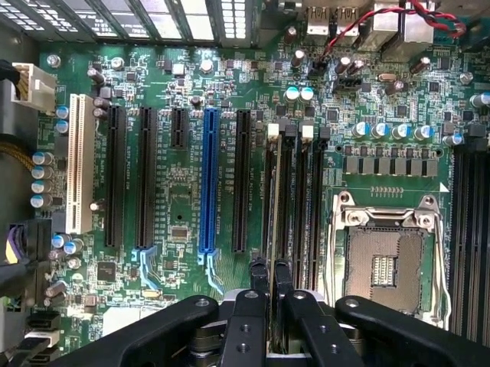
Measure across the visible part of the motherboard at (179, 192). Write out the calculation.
Real size ≈ 27.1 cm
Edge pixels: (33, 198), (452, 183)
Apparent size = √((452 - 33)² + (198 - 183)²) = 419 px
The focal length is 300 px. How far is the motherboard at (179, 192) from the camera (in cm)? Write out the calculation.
Distance = focal length × real size / apparent size = 300 × 27.1 / 419 = 19.4 cm
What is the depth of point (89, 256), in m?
0.198
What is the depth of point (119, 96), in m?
0.195
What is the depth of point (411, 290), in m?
0.196
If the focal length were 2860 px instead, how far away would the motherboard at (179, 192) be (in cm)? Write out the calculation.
Distance = focal length × real size / apparent size = 2860 × 27.1 / 419 = 185.0 cm
